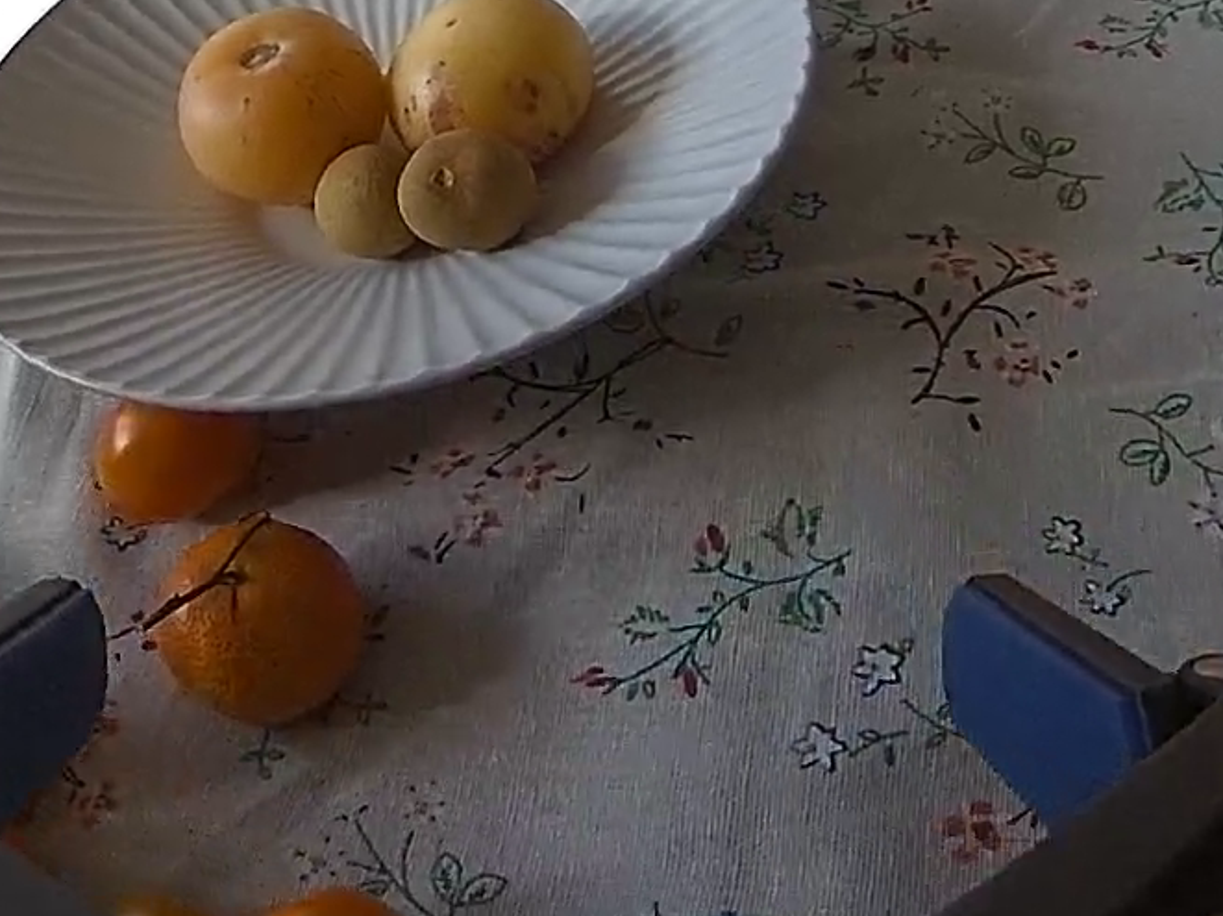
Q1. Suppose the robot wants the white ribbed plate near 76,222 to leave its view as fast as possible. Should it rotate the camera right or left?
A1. right

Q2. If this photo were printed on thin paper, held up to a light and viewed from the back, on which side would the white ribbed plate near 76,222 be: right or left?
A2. right

